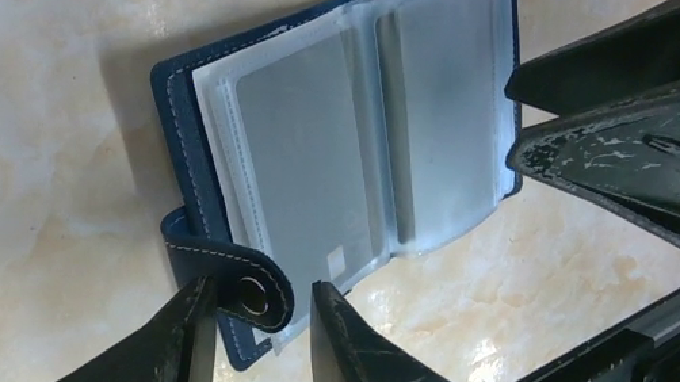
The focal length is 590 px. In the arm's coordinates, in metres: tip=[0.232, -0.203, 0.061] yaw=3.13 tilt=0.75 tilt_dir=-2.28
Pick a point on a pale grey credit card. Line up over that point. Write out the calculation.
Pale grey credit card: pixel (291, 153)
Spot straight below the gripper: (258, 296)
Gap right in the picture: about 0.030 m
Gap up in the picture: about 0.028 m
Picture right, in the arm's axes = (cos(yaw), sin(yaw)) = (cos(3.13), sin(3.13)) = (-1.000, 0.012)
Picture up, in the arm's axes = (-sin(yaw), cos(yaw)) = (-0.012, -1.000)
Move = gap right * picture right + gap up * picture up = 0.030 * (-1.000, 0.012) + 0.028 * (-0.012, -1.000) = (-0.030, -0.028) m
Target = tip + move = (0.232, -0.203) + (-0.030, -0.028) = (0.202, -0.231) m
Distance to move = sqrt((-0.030)^2 + (-0.028)^2) = 0.041 m
Lined up before the move (within 0.02 m)? 0.041 >= 0.02, so no
